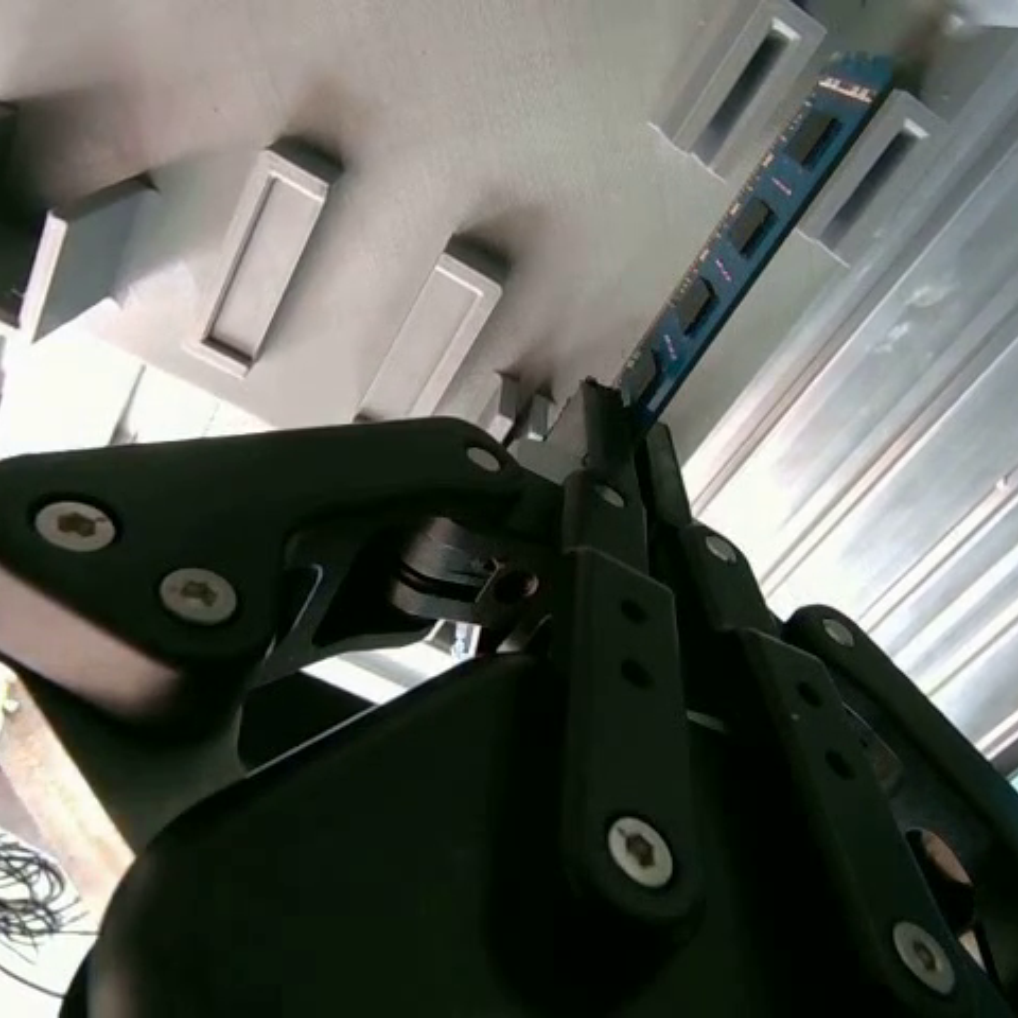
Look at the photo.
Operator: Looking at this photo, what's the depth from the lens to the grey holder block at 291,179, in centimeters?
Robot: around 19.7 cm
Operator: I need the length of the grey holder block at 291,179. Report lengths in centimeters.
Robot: around 6.0 cm
